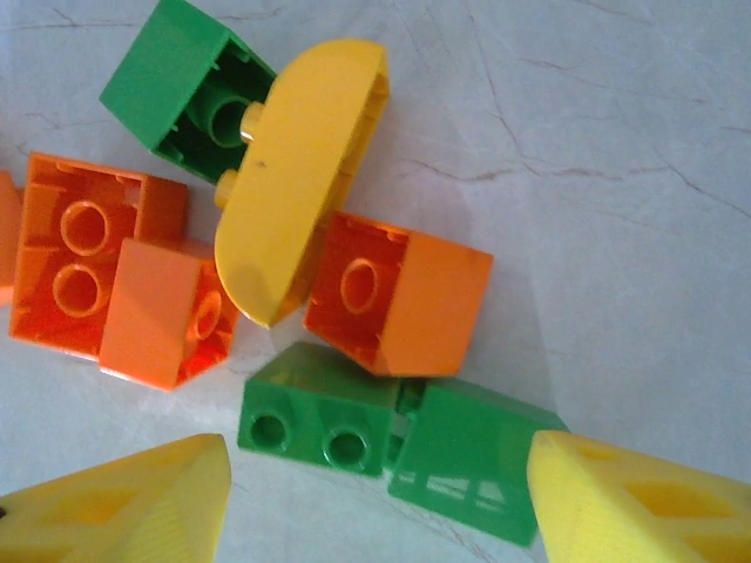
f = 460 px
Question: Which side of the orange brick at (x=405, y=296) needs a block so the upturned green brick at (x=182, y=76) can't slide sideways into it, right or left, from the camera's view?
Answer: left

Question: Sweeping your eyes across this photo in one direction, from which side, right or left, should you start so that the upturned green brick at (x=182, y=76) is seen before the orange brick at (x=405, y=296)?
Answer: left

